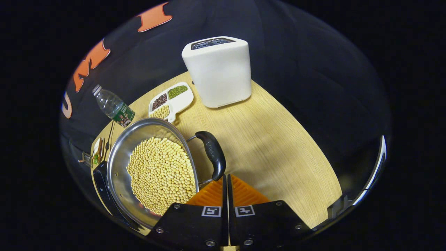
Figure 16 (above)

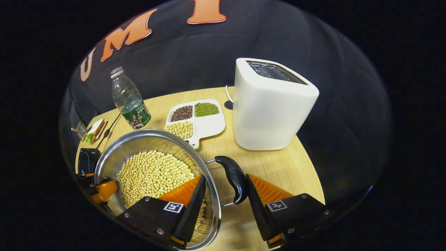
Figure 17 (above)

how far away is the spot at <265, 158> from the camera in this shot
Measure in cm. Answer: ~21.3 cm
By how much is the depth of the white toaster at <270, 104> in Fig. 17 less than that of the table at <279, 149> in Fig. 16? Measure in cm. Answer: 4.7 cm
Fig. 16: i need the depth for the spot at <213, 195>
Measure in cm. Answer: ~9.1 cm
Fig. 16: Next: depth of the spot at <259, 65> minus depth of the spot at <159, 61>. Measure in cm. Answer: ~16.6 cm
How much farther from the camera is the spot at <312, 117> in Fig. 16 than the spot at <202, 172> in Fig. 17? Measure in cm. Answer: 36.5 cm
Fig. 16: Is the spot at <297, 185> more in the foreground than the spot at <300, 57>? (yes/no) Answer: Yes
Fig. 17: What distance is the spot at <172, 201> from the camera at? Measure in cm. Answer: ~7.4 cm
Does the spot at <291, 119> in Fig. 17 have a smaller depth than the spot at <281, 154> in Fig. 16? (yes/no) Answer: Yes
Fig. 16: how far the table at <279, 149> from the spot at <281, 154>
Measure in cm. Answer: ~1.1 cm
